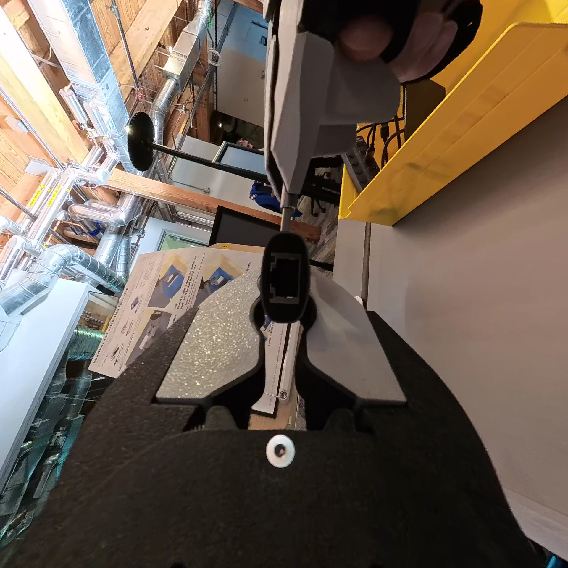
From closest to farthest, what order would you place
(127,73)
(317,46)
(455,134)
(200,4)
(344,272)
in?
(317,46) → (455,134) → (344,272) → (127,73) → (200,4)

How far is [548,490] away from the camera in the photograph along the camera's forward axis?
0.17 metres

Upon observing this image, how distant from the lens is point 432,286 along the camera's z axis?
0.32 meters

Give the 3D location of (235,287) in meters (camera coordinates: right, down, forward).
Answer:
(-0.022, 0.002, 0.107)

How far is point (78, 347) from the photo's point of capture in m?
3.22

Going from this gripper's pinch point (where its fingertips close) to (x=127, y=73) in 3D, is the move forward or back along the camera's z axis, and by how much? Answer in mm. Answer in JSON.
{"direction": "forward", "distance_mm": 3209}

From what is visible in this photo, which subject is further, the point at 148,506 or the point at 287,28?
the point at 287,28

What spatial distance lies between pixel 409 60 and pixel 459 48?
0.113 feet

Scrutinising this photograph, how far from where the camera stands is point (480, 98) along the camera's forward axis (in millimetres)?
226

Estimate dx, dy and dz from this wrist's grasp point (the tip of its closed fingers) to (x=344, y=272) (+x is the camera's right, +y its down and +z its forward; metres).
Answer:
(0.155, -0.020, 0.457)

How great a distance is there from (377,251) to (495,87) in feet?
0.94

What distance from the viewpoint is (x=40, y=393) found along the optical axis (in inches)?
82.92

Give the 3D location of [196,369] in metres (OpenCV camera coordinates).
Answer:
(-0.026, 0.025, 0.070)

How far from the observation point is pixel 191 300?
0.47 meters

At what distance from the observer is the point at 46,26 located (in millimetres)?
1834

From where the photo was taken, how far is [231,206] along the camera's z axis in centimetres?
306.0

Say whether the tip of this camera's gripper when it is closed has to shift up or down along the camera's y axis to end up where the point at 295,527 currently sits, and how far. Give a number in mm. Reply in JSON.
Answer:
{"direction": "down", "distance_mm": 49}

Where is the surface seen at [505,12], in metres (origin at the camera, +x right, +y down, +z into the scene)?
(0.274, -0.336, 0.295)

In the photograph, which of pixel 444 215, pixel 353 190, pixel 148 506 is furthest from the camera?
pixel 353 190

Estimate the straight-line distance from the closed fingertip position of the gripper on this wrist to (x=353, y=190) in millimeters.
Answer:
381

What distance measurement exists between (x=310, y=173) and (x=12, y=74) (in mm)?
2514

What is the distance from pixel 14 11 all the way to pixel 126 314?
9.923ft

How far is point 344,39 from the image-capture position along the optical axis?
0.10 metres

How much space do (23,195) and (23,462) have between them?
2812 mm

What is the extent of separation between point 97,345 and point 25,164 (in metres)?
2.46

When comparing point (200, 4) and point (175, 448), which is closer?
point (175, 448)

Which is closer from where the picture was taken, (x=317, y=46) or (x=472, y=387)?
(x=317, y=46)
